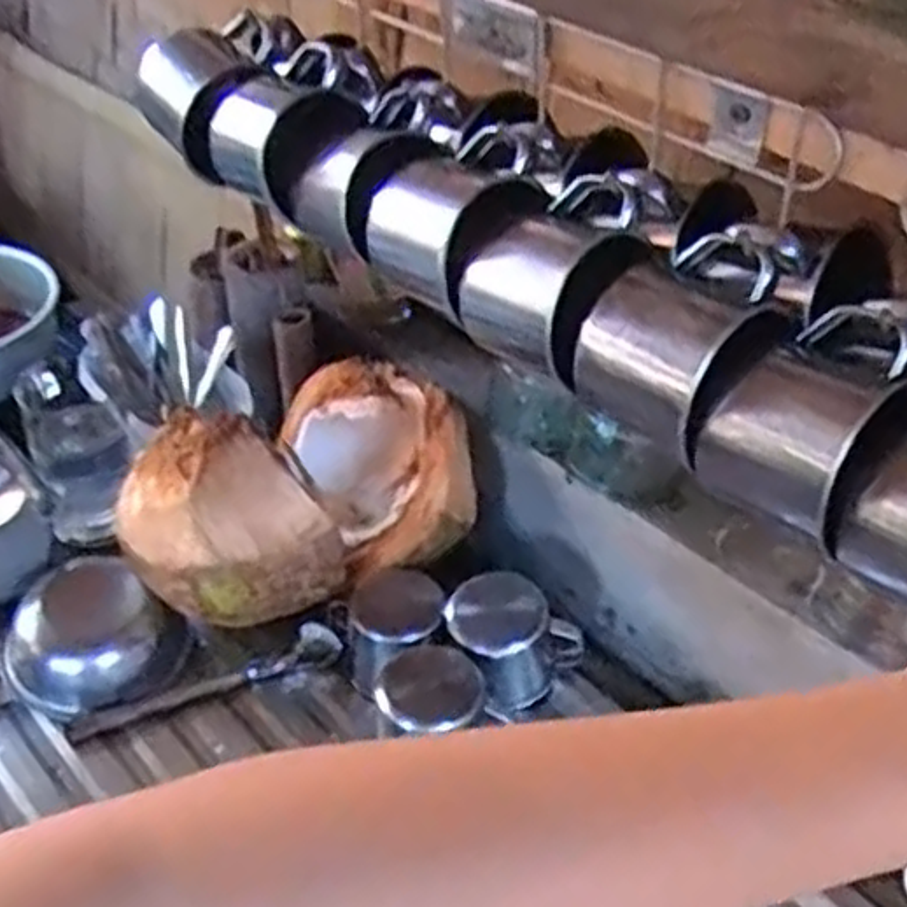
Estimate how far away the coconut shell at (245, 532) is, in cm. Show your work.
Edges: (168, 415), (314, 606)
Actual span ≈ 15.3 cm
Span in pixels = √((314 − 168)² + (606 − 415)²) = 240 px
Focal length ≈ 1090 px
Depth = focal length × actual span ÷ span in pixels = 1090 × 15.3 ÷ 240 = 69.5 cm
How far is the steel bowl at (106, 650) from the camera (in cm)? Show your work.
Edges: (148, 588), (32, 707)
Actual span ≈ 11.2 cm
Span in pixels = √((148 − 32)² + (707 − 588)²) = 166 px
Depth = focal length × actual span ÷ span in pixels = 1090 × 11.2 ÷ 166 = 73.5 cm
